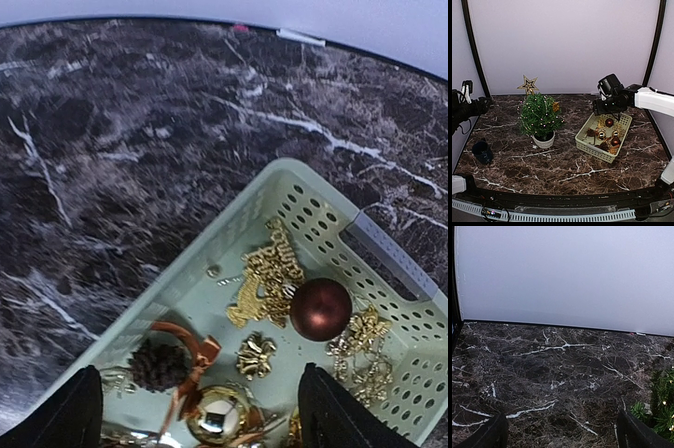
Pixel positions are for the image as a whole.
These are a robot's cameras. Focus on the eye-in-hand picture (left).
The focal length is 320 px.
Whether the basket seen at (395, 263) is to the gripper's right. Yes
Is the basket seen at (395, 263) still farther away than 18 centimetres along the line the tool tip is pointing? No
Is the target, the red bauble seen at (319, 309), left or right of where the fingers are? right
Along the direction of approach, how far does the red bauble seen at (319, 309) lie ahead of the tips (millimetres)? 104
